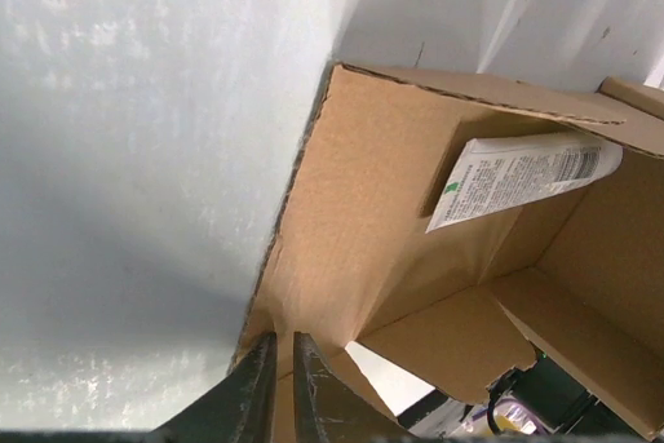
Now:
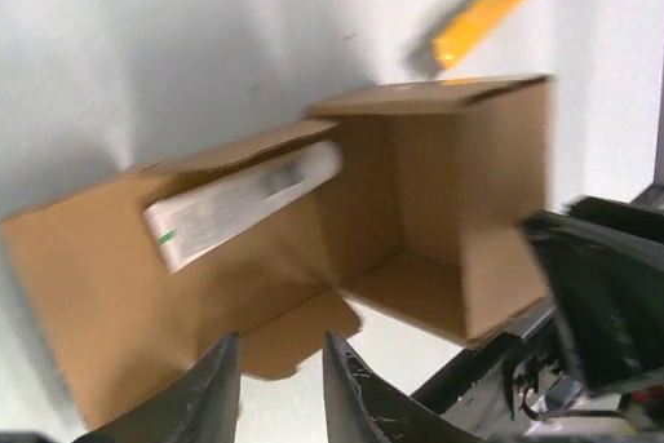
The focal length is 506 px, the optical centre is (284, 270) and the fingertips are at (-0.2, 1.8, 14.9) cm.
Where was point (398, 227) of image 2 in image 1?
[550, 241]
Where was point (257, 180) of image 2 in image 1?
[564, 156]
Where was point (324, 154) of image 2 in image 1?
[614, 154]
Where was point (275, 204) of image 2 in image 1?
[548, 193]
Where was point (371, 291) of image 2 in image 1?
[521, 312]
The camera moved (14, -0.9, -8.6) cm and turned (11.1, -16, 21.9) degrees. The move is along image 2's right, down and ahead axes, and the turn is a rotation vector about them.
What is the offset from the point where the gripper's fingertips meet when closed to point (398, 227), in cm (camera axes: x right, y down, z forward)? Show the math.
In image 1: (550, 241)
Lens distortion: small
Corrected for the turn = (550, 241) rotated by (-11.1, 16, -21.9) degrees = (739, 194)
Parallax in x = 739 − 398 = 341 px
Pixels from centre = 739 − 284 = 455 px
Depth = (focal length × move right − pixels from centre × move ahead) ÷ parallax = (506 × 14 − 455 × (-8.6)) ÷ 341 = (7084 − (-3913)) ÷ 341 = 10997 ÷ 341 = 32.2 cm
Right of the camera = (x − centre x) × depth ÷ focal length = (398 − 284) × 32.2 ÷ 506 = 7.3 cm
Down from the camera = (y − centre y) × depth ÷ focal length = (227 − 270) × 32.2 ÷ 506 = -2.7 cm
From the fingertips = (right, down, depth) − fingertips = (7.3, -2.7, 32.2) − (-0.2, 1.8, 14.9) = (7.5, -4.5, 17.3) cm
If I closed now, would that point be between the fingertips? no
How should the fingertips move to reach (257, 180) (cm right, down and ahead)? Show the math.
In image 1: (564, 156)
Lens distortion: small
Corrected for the turn = (564, 156) rotated by (-11.1, 16, -21.9) degrees = (703, 102)
Parallax in x = 703 − 257 = 446 px
Pixels from centre = 703 − 284 = 419 px
Depth = (focal length × move right − pixels from centre × move ahead) ÷ parallax = (506 × 14 − 419 × (-8.6)) ÷ 446 = (7084 − (-3603.4)) ÷ 446 = 10687.4 ÷ 446 = 24.0 cm
Right of the camera = (x − centre x) × depth ÷ focal length = (257 − 284) × 24.0 ÷ 506 = -1.3 cm
Down from the camera = (y − centre y) × depth ÷ focal length = (180 − 270) × 24.0 ÷ 506 = -4.3 cm
From the fingertips = (right, down, depth) − fingertips = (-1.3, -4.3, 24.0) − (-0.2, 1.8, 14.9) = (-1.1, -6.1, 9.1) cm
If I closed now, would that point be between the fingertips? no
